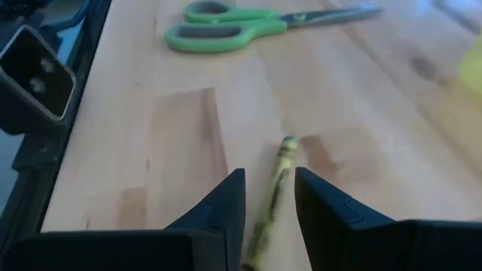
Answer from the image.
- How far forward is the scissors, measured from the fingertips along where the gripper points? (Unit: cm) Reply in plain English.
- 13.3 centimetres from the fingertips.
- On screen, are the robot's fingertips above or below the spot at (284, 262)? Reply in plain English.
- In the frame, the robot's fingertips are above the spot at (284, 262).
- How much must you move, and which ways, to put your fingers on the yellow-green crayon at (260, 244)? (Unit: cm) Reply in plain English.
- Go 0.4 centimetres left, 2.6 centimetres down and 1.3 centimetres back.
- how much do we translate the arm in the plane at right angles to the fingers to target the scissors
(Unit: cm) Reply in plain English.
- About 3.1 centimetres left and 6.9 centimetres up.
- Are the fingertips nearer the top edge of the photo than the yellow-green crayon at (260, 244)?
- Yes.
